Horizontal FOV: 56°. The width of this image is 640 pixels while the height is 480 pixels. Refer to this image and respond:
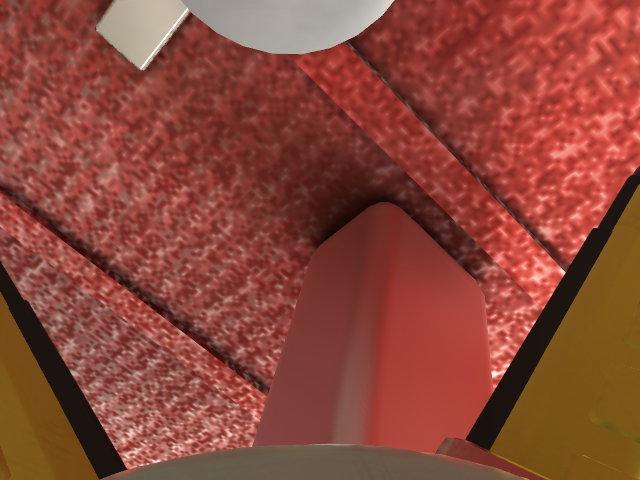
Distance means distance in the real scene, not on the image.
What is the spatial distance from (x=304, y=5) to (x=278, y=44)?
15mm

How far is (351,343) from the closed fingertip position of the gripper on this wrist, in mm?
82

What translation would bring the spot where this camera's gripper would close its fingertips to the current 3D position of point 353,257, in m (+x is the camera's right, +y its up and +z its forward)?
(0.015, -0.001, 0.123)

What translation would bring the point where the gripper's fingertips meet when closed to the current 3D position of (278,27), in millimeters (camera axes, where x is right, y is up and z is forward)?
(-11, 67, 56)

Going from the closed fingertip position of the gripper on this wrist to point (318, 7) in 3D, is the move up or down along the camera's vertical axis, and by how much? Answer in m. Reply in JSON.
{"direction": "up", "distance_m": 0.071}

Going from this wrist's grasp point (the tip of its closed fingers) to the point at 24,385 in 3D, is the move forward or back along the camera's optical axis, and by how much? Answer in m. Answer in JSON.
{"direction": "back", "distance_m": 0.037}

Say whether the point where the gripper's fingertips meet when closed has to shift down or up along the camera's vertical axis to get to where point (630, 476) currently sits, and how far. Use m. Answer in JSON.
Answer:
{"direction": "down", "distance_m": 0.016}

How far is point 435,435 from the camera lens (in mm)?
187

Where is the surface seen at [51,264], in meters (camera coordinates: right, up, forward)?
(-0.145, -0.013, 0.327)

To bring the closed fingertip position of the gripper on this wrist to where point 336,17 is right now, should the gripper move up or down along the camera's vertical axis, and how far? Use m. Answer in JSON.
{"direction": "up", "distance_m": 0.069}

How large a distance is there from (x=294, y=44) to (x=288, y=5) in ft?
0.039

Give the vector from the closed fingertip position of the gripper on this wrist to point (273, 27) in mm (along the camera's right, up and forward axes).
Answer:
(-12, 67, 56)

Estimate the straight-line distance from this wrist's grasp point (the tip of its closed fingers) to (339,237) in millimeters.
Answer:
153

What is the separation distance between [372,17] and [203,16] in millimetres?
50

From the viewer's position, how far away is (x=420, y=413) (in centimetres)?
18.7

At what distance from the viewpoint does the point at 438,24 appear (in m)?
0.231

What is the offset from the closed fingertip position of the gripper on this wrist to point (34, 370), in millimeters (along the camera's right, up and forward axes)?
(-39, -12, -33)

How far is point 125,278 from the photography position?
0.332 metres

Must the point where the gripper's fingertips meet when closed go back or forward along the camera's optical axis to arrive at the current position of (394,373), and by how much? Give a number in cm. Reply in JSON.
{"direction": "forward", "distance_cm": 7.2}

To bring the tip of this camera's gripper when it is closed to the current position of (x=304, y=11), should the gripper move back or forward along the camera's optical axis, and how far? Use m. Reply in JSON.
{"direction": "forward", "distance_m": 0.052}
